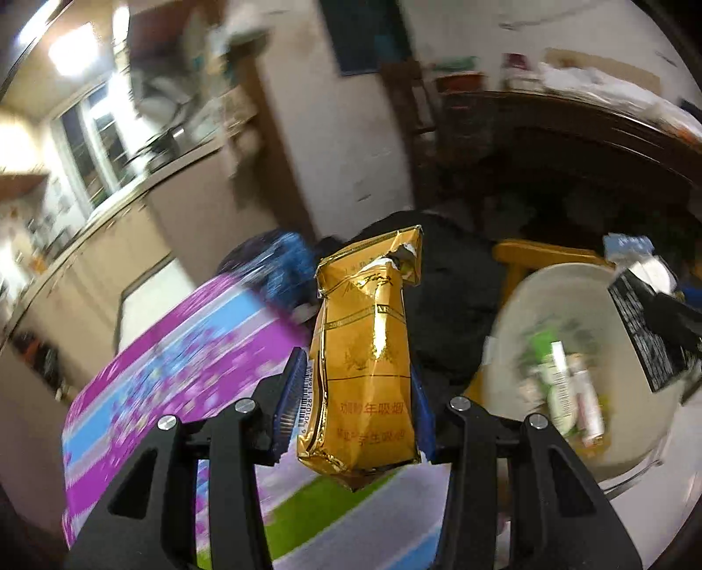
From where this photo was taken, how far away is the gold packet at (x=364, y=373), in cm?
Estimated at 8.3 cm.
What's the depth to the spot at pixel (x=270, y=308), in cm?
The camera is 40.2 cm from the spot at pixel (x=270, y=308).
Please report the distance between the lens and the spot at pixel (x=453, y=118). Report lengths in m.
It's about 1.298 m away.
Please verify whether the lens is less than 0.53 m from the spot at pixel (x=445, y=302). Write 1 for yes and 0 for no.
0
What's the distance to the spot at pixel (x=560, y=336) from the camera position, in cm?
That's 33.2 cm.
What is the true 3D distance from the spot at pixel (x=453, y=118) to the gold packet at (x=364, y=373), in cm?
It's about 172.1 cm.
